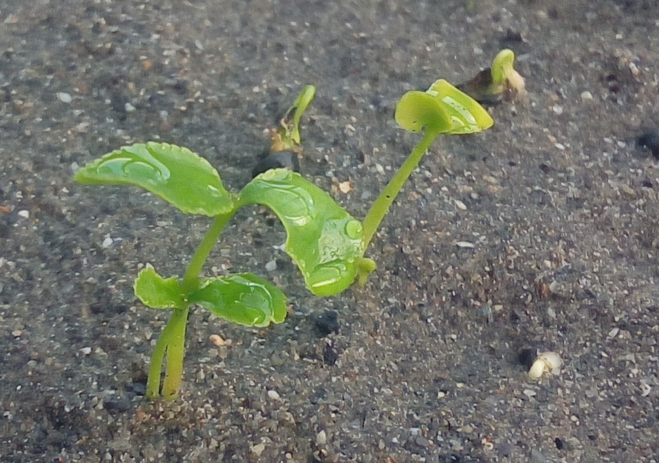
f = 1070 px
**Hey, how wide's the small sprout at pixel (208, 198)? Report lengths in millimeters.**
Approximately 37 millimeters

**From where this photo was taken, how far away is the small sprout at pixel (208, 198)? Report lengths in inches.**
Approximately 5.4 inches

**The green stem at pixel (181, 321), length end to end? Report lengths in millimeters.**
Approximately 29 millimeters

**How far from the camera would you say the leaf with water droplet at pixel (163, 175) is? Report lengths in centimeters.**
Approximately 13.8 centimeters

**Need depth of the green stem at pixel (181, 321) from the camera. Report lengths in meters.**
Approximately 0.159 meters

